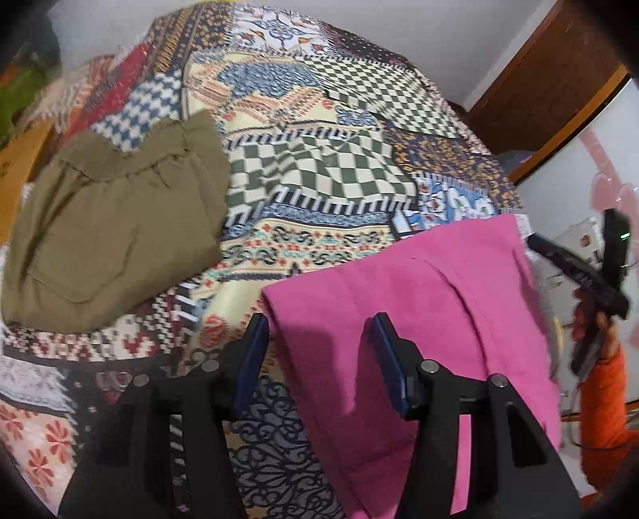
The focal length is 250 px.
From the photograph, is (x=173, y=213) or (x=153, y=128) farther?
(x=153, y=128)

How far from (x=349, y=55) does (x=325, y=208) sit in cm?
39.8

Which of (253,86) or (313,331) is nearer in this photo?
(313,331)

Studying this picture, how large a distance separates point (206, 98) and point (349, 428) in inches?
12.86

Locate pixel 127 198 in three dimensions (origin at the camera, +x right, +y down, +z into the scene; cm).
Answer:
(-15.5, -4.8, 14.9)

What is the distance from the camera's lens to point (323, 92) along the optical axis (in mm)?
238

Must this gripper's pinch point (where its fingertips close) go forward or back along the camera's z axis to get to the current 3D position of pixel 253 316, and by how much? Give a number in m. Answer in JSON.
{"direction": "back", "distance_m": 0.025}

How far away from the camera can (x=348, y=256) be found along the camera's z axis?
0.17 meters

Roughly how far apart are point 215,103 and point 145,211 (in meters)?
0.16

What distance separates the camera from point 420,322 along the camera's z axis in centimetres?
12.3

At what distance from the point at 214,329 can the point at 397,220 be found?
0.16 metres

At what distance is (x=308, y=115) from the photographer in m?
0.22

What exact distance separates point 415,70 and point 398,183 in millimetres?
420

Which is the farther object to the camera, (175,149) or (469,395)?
(175,149)

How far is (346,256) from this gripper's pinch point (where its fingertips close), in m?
0.06

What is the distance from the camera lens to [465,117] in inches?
66.71

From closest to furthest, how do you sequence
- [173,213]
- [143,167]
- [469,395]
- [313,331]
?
[469,395] < [313,331] < [173,213] < [143,167]

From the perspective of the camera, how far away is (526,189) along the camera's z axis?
3.171 ft

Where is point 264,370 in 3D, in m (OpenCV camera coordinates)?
(-0.030, 0.059, 0.117)

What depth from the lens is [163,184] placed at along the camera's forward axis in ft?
0.52

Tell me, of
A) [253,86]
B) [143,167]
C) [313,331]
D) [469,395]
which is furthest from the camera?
[253,86]

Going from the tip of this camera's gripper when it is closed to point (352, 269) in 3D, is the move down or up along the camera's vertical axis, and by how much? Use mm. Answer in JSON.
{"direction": "up", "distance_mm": 28}

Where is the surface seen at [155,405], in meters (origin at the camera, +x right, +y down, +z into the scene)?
(-0.050, 0.045, 0.051)

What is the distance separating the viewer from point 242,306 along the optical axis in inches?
4.89

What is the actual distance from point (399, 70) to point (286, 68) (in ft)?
0.93

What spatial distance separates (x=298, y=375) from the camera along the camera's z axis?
0.348 feet

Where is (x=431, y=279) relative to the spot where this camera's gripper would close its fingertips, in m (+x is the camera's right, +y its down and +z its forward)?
(0.065, -0.022, 0.004)
